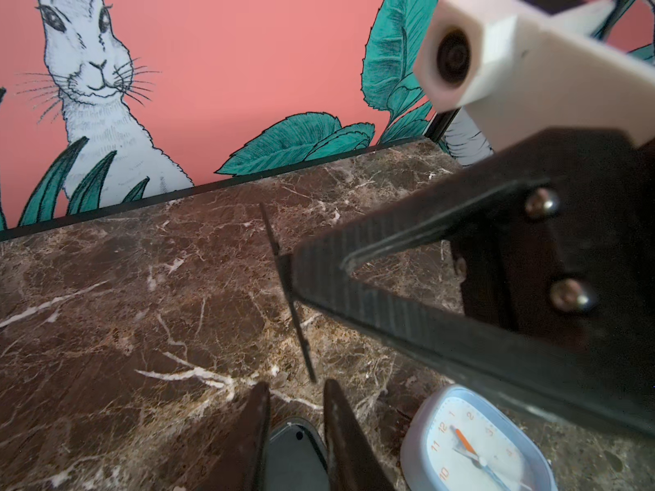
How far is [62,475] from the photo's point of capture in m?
0.163

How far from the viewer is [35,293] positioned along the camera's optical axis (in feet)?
0.697

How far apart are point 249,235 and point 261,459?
27.3 centimetres

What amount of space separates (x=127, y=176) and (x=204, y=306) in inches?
7.38

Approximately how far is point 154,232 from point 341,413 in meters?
0.292

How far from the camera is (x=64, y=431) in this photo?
0.175 metres

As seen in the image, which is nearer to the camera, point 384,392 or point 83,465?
point 83,465

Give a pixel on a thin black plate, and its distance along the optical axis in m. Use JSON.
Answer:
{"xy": [300, 336], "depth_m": 0.270}

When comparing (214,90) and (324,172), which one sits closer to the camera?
(214,90)

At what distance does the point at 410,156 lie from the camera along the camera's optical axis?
579mm

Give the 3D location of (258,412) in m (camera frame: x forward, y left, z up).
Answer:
(0.077, 0.020, -0.044)

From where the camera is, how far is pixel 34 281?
21.7cm

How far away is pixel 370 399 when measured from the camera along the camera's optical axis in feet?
0.869

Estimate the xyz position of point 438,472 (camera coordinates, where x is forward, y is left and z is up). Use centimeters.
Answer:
(21.1, -7.7, -15.1)

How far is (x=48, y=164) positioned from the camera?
0.246 metres

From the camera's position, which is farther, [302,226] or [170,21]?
[302,226]

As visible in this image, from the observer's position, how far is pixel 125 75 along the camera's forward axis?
0.243 meters

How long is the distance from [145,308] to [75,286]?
6.6 centimetres
